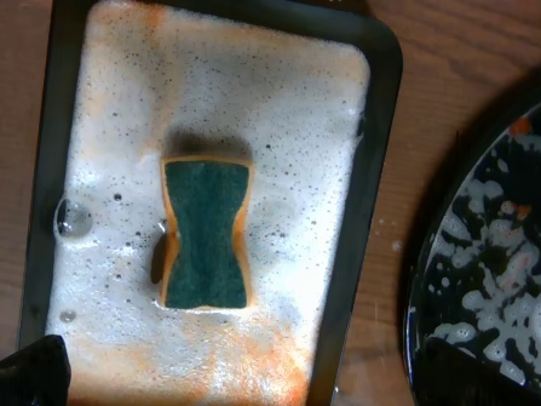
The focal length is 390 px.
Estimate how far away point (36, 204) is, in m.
0.238
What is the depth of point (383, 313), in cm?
28.2
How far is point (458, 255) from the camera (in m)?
0.273
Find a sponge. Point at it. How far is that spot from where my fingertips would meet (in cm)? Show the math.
Where the fingertips would meet: pixel (239, 358), depth ≈ 9.5 cm
Sponge: pixel (205, 233), depth ≈ 22.7 cm
Forward = object depth − fingertip depth = 22.7 − 9.5 = 13.2 cm
Right of the fingertips ≈ -2.1 cm
Down from the fingertips ≈ -2.6 cm
Total distance = √(forward² + right² + down²) = √(13.2² + (-2.1)² + (-2.6)²) = 13.6 cm
